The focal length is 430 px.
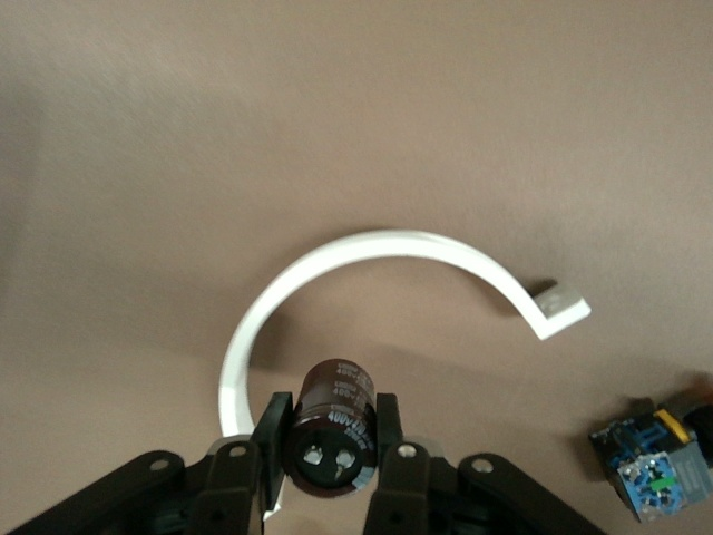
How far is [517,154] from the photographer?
196 mm

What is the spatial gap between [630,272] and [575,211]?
0.042 metres

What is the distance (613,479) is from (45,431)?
293mm

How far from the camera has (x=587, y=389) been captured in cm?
22.3

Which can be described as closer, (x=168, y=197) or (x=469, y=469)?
(x=469, y=469)

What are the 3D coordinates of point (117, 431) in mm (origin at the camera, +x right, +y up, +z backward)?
(-127, -83, -224)

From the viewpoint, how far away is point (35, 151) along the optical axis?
0.632ft

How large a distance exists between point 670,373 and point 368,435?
0.590 feet

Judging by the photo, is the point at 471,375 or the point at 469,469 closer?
the point at 469,469

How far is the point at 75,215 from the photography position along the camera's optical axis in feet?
0.653

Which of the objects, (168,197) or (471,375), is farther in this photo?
(471,375)

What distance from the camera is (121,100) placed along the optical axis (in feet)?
0.619

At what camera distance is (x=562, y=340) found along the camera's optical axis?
8.51 inches

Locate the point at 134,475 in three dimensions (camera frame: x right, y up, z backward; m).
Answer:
(-0.056, -0.050, -0.106)

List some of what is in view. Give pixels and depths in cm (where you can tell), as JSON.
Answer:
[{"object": "desk", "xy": [357, 112], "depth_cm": 19.1}, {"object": "orange cap", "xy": [706, 395]}, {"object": "capacitor", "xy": [332, 422], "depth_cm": 13.3}, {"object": "white curved clip", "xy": [379, 244], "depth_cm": 18.4}]

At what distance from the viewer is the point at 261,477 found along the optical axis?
117 millimetres

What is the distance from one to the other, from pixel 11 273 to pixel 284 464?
0.169m

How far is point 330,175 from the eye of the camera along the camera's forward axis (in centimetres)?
19.7
